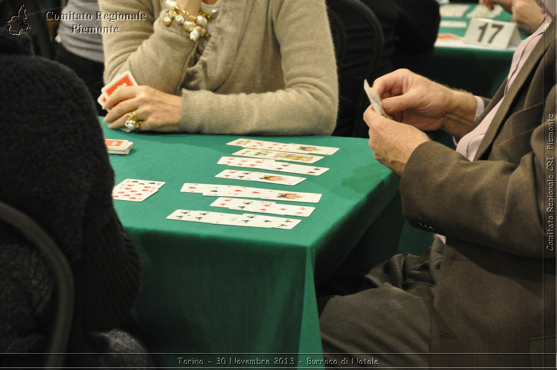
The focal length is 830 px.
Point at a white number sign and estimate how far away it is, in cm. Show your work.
Location: (492, 33)
Endpoints: (466, 30), (519, 36)
Size in the image = √((519 − 466)² + (36 − 30)²) = 53 px
Real size ≈ 11.0 cm
Depth = focal length × real size ÷ size in the image = 830 × 11.0 ÷ 53 = 172.3 cm
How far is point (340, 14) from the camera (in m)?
1.403
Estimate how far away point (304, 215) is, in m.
0.853
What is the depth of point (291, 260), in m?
0.794
